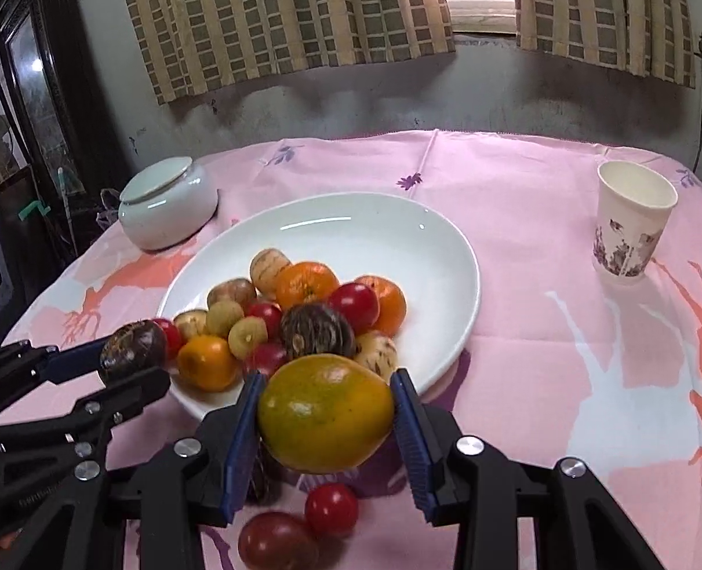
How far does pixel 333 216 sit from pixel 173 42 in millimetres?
970

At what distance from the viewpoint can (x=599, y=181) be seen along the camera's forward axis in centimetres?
21.3

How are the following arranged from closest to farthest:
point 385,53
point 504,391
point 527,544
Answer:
point 527,544
point 504,391
point 385,53

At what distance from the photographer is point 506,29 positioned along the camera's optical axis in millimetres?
627

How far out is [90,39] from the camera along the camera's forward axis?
0.863 meters

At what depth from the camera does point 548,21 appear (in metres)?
0.511

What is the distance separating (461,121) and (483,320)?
77.8 centimetres

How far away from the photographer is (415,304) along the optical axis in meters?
0.261

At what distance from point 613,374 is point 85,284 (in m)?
0.565

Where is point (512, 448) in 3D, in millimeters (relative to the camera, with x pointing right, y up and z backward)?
(93, -92, -173)

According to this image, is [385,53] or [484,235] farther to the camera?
[385,53]

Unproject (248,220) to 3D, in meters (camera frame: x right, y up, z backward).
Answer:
(-0.104, 0.066, -0.350)

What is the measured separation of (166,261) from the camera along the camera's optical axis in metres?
0.374

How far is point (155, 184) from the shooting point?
365mm

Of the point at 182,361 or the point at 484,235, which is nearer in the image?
the point at 182,361

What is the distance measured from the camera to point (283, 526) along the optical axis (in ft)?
0.446

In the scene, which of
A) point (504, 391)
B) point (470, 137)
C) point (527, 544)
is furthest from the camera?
point (470, 137)

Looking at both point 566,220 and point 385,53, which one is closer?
point 566,220

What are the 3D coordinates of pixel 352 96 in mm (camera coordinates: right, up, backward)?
(10, 518, -883)

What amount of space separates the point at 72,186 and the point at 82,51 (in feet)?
1.921

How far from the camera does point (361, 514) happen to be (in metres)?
0.162

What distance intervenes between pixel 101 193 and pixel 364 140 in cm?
106.8

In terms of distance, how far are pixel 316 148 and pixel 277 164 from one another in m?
0.064
